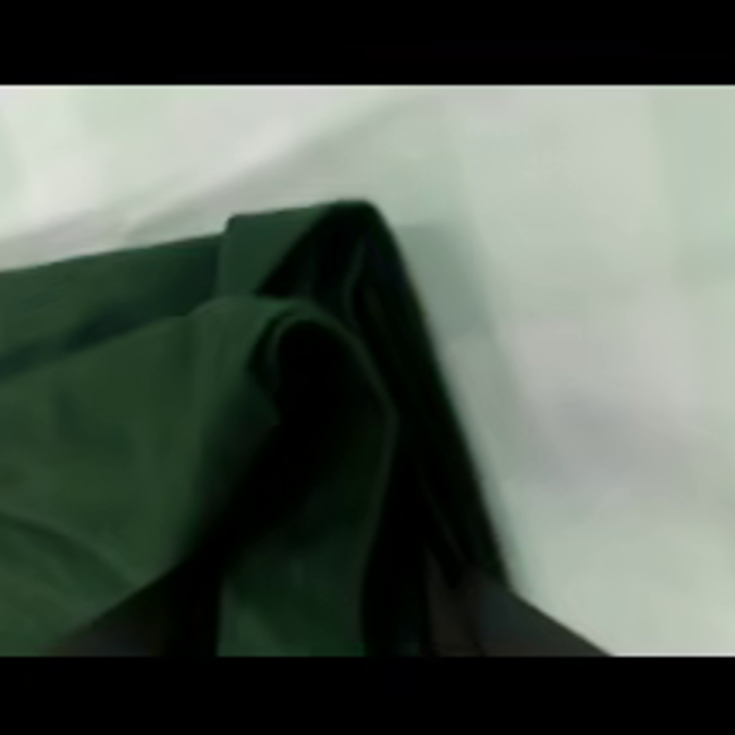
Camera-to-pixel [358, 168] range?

0.200 m

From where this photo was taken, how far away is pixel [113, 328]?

0.221 m

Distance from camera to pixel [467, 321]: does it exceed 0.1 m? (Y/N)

Y

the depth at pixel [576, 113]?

0.168 m

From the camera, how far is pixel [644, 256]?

0.164 m

